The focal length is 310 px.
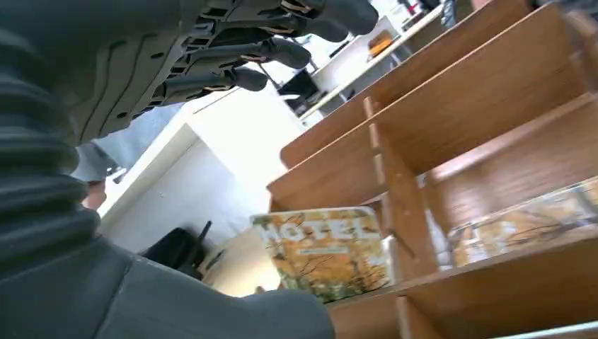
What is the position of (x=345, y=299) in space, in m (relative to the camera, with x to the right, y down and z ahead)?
(0.021, 0.060, 0.138)

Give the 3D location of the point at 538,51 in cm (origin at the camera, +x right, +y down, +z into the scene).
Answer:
(12.0, -5.9, 14.9)

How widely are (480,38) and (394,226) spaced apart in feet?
0.41

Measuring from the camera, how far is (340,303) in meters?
0.14

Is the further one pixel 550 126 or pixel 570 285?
pixel 550 126

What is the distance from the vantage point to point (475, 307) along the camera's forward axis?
114 mm

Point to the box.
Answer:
[514, 226]

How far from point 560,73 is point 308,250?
0.16m

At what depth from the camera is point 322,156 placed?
207 millimetres

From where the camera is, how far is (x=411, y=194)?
177mm

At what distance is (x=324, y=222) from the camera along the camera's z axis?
0.12m

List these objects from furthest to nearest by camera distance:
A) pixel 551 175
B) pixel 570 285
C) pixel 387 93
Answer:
pixel 387 93 > pixel 551 175 > pixel 570 285

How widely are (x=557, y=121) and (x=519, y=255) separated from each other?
0.11 meters

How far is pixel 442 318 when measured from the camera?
0.12 meters

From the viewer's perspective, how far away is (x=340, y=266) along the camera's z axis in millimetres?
128

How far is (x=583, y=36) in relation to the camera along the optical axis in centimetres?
13.3

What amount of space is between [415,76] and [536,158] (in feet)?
0.28

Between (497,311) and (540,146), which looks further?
(540,146)
